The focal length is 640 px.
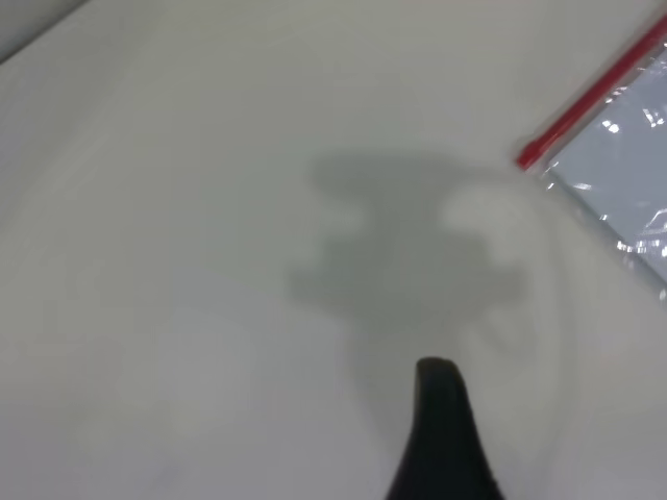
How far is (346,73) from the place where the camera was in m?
0.44

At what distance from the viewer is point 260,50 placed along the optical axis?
449 millimetres

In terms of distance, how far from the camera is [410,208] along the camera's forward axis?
1.476 ft

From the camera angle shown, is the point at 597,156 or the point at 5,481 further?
the point at 5,481

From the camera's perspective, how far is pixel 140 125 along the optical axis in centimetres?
46.4

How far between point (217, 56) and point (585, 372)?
34.0 cm

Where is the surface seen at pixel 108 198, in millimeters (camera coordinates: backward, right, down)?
(-473, -170, -44)

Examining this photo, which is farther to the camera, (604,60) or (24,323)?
(24,323)

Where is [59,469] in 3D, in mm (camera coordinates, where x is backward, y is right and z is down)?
(-502, -218, 165)

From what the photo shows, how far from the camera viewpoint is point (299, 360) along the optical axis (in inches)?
18.55

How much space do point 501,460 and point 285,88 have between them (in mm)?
308

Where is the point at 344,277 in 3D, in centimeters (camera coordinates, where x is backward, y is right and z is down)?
(-46.1, 0.3, 1.4)

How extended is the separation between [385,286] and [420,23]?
18.3cm

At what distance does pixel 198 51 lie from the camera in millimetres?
455

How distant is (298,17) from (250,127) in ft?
0.27

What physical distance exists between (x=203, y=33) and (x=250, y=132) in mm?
76

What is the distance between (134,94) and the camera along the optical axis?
46.3 centimetres

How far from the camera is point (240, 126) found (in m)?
0.46

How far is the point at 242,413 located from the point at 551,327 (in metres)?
0.23

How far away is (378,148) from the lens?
1.468 ft

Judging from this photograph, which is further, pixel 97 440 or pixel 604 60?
pixel 97 440
